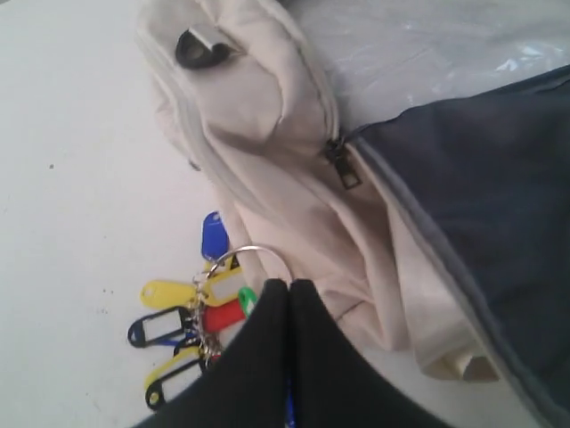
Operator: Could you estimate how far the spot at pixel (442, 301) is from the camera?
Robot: 8.8 in
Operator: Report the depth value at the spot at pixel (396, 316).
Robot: 10.0 in
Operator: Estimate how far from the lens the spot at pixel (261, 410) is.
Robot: 2.5 in
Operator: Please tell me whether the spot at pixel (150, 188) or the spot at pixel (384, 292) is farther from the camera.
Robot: the spot at pixel (150, 188)
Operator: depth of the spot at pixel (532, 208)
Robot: 9.6 in
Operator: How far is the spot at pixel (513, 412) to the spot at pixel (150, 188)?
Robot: 12.6 in
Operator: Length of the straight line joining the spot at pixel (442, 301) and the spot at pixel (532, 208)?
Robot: 3.0 in
